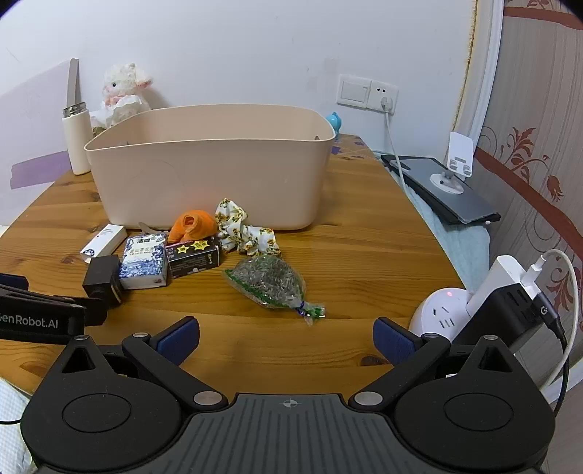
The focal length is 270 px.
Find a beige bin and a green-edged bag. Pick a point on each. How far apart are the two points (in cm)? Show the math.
Beige bin: pixel (207, 175), depth ≈ 25.1 cm
Green-edged bag: pixel (271, 282), depth ≈ 22.6 cm
Offset in the image plane ≈ 12.1 cm
Depth offset = 25.1 - 22.6 = 2.5 cm
Total distance = sqrt(offset in the image plane^2 + depth offset^2) = sqrt(12.1^2 + 2.5^2) = 12.4 cm
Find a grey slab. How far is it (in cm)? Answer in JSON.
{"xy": [470, 204], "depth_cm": 54.9}
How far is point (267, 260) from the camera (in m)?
0.238
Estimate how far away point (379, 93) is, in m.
0.625
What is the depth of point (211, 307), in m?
0.232
